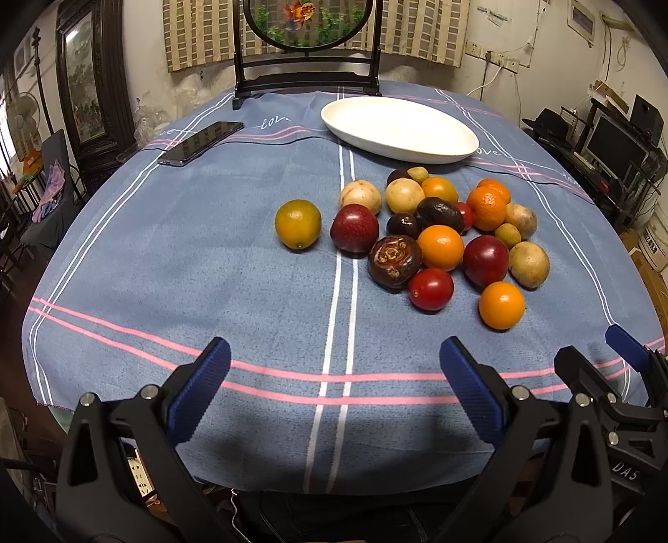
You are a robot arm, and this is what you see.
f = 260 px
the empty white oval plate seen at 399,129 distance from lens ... 38 cm
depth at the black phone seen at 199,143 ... 34 cm
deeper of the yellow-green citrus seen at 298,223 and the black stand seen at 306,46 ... the black stand
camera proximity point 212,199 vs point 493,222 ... point 493,222
